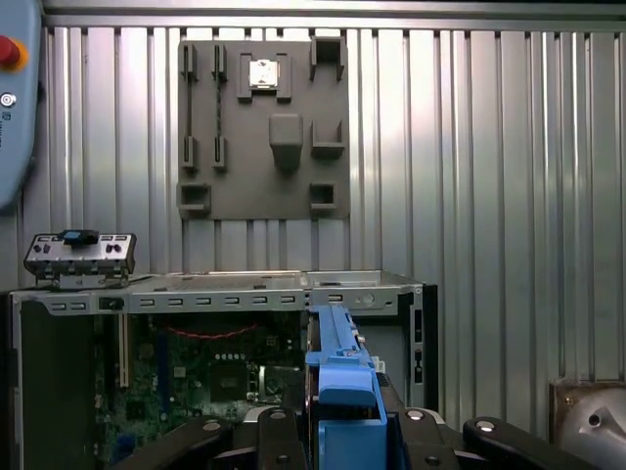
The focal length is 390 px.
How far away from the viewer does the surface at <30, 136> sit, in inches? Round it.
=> 17
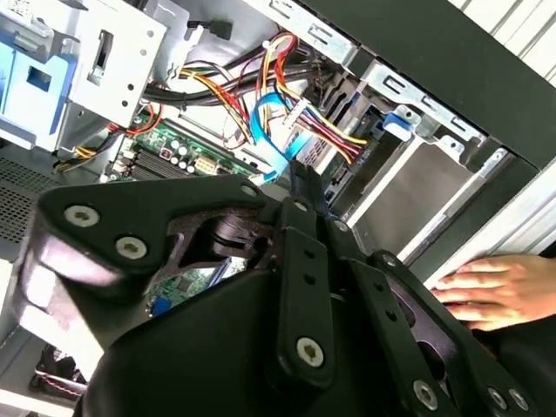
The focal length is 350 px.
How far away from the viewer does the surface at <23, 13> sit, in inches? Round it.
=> 7
